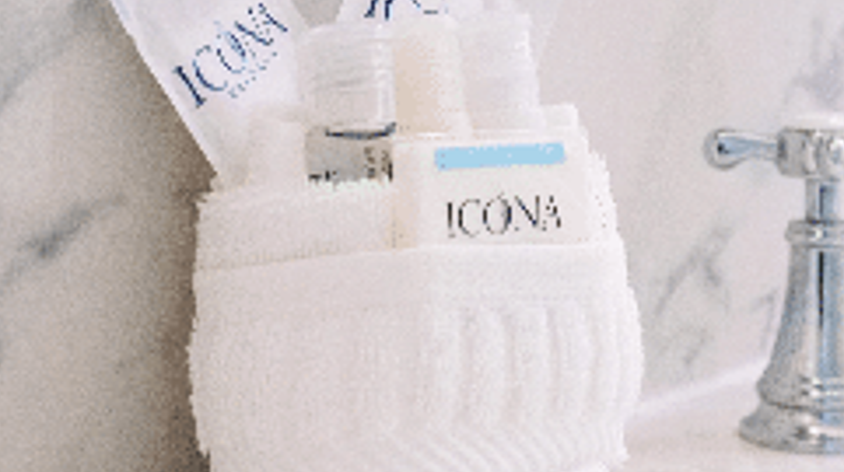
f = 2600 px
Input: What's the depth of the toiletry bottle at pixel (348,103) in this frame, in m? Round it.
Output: 0.69 meters
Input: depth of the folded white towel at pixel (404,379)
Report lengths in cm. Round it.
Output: 66 centimeters
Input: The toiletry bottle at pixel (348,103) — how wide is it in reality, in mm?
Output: 23 millimeters
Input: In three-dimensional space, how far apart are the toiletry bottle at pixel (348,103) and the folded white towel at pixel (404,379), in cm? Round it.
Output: 8 centimeters
